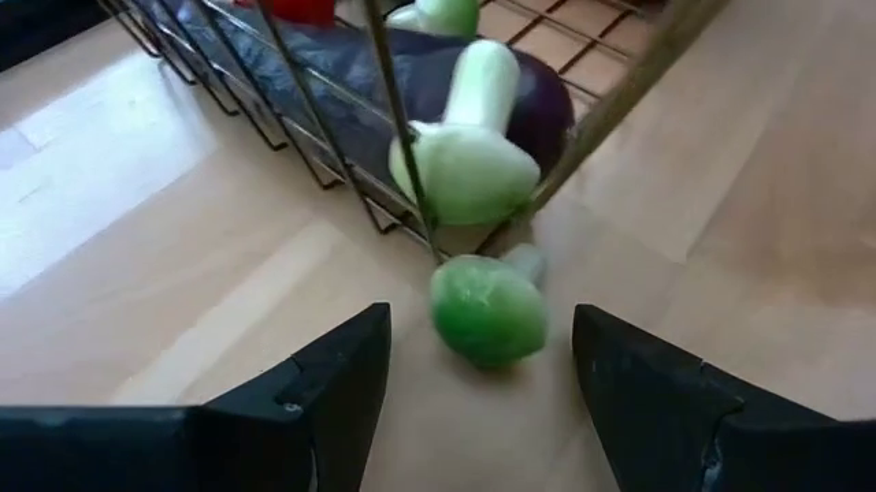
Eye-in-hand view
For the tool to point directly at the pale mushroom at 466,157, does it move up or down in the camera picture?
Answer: up
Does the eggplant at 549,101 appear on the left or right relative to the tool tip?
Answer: right
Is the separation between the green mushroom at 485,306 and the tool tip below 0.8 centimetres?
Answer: no
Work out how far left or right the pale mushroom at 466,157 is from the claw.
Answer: left: 0.6 centimetres
